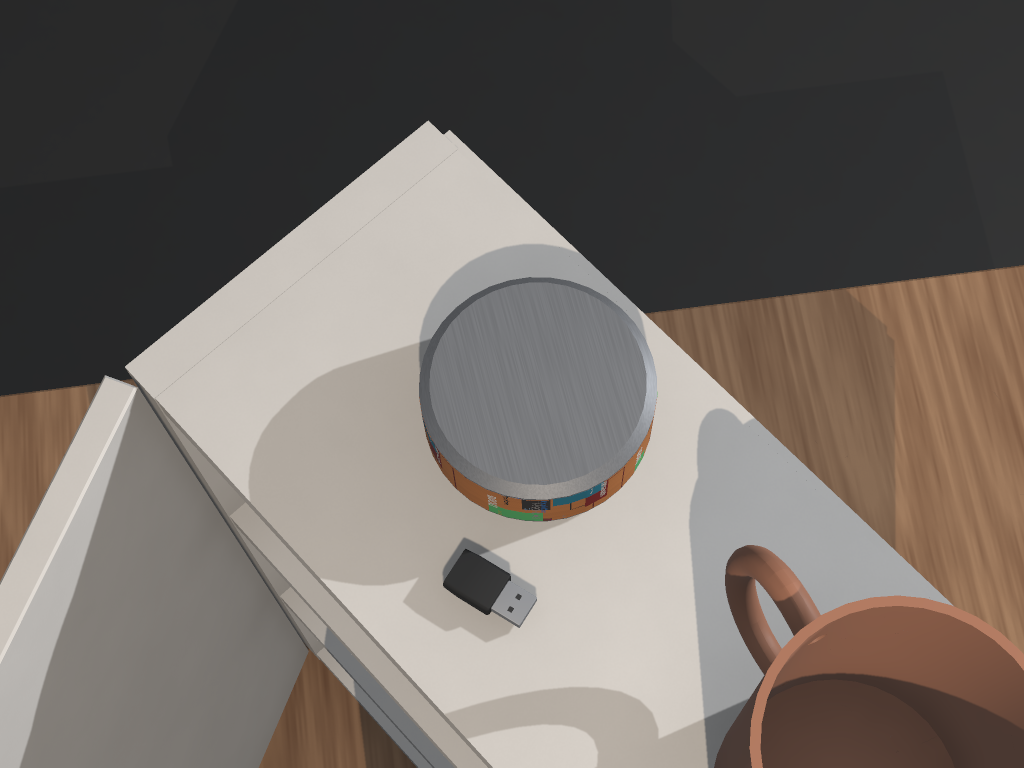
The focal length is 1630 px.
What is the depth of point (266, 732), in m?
1.024
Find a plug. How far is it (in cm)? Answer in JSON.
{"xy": [488, 588], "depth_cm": 57.5}
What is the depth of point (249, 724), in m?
0.973
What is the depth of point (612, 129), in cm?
207.3
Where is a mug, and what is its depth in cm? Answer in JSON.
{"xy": [870, 681], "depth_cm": 55.9}
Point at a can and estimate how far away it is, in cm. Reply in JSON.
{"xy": [538, 398], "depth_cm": 57.3}
